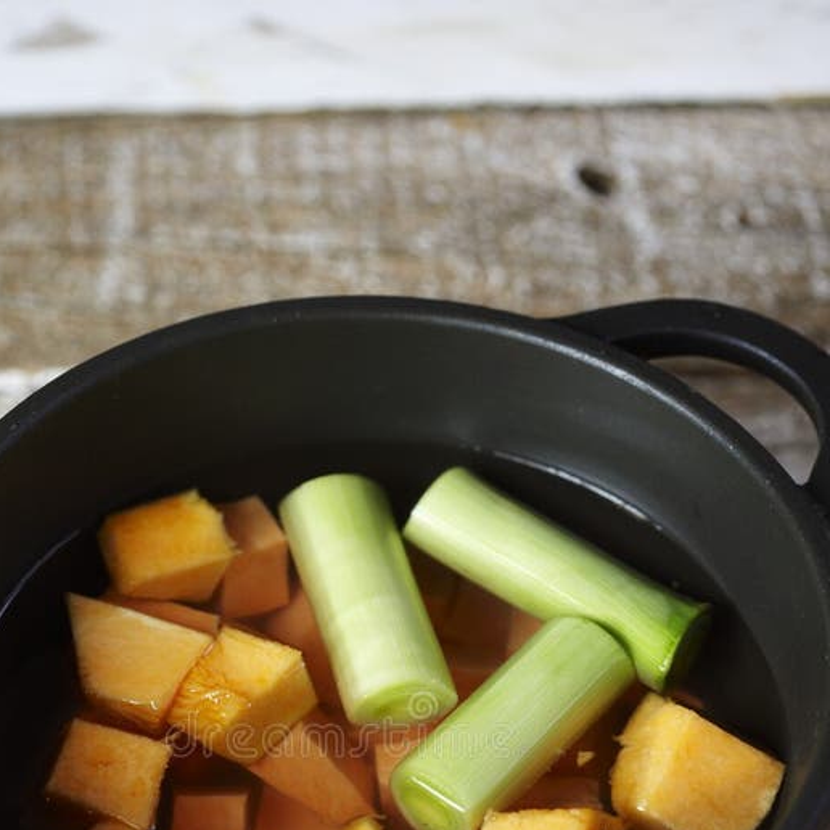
grip width for the cut leek piece at (555, 571) ... 2 centimetres
lens-to-cut leek piece at (555, 571) distance ... 62 centimetres
object length the cut leek piece at (555, 571) ... 7 centimetres
